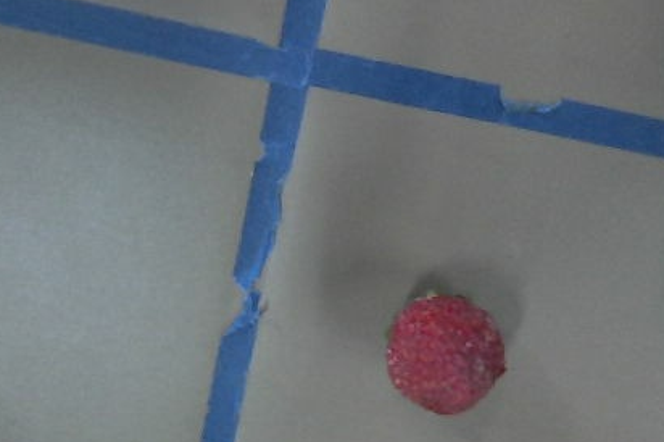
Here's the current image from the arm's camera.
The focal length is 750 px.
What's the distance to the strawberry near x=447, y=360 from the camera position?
about 18.1 centimeters
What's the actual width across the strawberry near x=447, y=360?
about 2.8 centimeters
